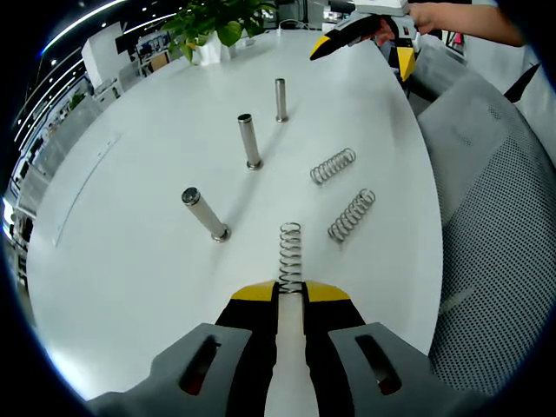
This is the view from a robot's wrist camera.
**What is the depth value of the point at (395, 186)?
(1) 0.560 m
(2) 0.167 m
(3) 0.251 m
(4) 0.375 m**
2

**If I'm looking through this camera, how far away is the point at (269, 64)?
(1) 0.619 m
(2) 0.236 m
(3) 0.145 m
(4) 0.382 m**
4

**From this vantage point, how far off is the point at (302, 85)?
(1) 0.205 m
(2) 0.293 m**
2

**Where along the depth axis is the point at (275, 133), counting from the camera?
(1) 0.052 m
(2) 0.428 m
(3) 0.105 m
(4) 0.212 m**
4

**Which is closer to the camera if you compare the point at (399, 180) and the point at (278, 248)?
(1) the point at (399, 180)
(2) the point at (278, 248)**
2

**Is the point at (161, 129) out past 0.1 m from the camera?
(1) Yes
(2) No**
1

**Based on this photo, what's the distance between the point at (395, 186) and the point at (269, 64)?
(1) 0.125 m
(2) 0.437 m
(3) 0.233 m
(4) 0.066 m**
2

